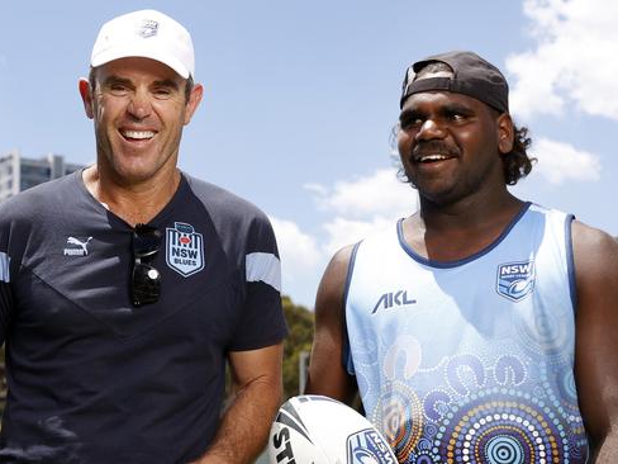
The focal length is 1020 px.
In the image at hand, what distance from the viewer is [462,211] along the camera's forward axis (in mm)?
3836

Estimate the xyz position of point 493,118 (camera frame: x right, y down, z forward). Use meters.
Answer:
(0.69, -0.42, 3.82)

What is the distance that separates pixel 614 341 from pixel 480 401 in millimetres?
496

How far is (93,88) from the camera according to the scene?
3597 mm

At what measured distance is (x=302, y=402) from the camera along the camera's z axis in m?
3.68

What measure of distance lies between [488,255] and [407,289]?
32 cm

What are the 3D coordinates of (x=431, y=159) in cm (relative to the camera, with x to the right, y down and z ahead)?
(45, -27, 376)

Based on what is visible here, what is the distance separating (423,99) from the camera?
376 cm

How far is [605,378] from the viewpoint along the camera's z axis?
3457mm

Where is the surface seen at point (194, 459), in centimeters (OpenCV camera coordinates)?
(-39, 77, 346)

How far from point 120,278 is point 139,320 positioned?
16 centimetres

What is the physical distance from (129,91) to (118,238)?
51 cm

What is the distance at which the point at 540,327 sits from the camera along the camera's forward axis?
352 cm

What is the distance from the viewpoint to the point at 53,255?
3.47m

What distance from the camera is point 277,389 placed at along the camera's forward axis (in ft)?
12.5

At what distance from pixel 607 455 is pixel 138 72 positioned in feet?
6.68

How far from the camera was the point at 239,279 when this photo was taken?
366cm

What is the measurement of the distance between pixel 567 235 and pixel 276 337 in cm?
112
